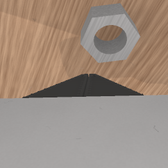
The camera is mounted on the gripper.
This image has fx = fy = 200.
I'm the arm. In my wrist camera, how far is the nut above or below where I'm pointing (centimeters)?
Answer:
2.1 up
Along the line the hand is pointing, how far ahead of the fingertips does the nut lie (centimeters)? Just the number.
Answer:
2.0
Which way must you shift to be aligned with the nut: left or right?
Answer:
right
